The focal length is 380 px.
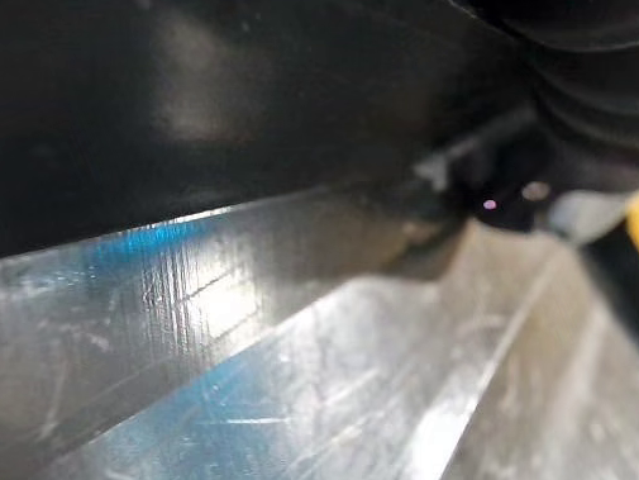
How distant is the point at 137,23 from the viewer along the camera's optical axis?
0.127ft

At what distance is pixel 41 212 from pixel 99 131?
0.01 metres

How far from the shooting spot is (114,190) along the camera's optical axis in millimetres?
53

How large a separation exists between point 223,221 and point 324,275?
0.085 ft

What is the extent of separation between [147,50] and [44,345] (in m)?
0.04

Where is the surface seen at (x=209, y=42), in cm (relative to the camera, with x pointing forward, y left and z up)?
(4.3, 1.2, 2.2)

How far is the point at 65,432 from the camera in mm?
49

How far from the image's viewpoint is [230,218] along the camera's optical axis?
0.232 ft

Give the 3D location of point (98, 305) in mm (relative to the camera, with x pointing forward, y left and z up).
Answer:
(55, 32, -9)

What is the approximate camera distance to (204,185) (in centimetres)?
6.1

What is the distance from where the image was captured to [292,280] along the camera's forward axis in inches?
3.07

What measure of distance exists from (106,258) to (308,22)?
43mm

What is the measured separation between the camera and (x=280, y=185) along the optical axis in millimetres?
71

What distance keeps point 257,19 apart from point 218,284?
0.04 meters

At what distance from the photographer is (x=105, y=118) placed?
45 mm

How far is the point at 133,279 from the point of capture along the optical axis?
0.06 m

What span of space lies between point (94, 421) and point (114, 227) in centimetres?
2.7

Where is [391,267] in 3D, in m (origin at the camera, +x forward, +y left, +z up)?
(0.100, -0.019, -0.007)
